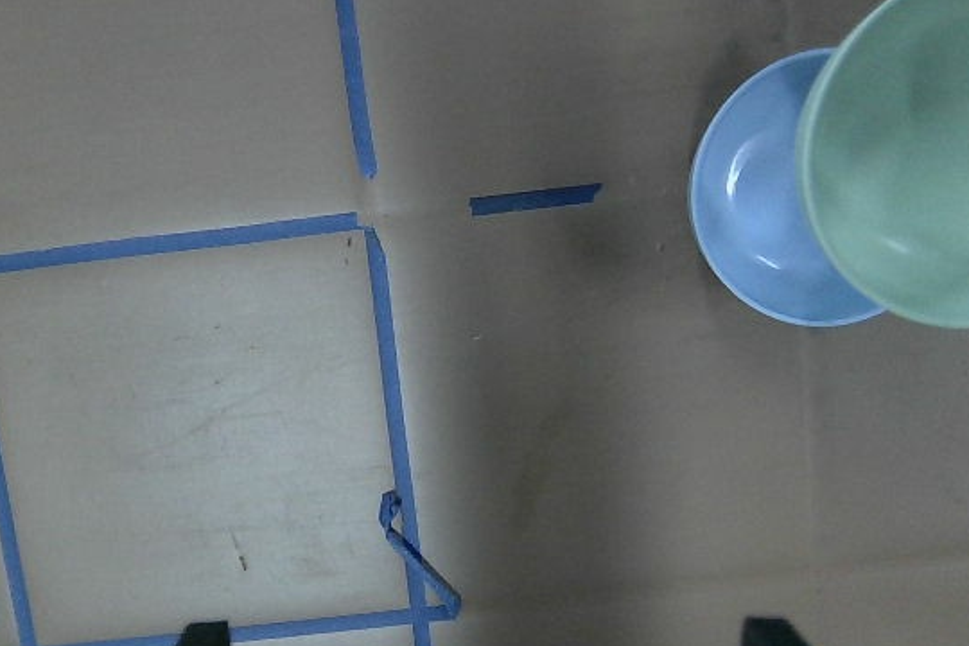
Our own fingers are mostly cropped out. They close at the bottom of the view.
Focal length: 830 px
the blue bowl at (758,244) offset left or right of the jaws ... 6.7 in to the right
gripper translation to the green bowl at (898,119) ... 7.8 in to the right; 5.1 in up; 8.8 in forward
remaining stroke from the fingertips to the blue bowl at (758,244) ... 12.1 in
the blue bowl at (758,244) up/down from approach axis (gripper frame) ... 2.8 in up
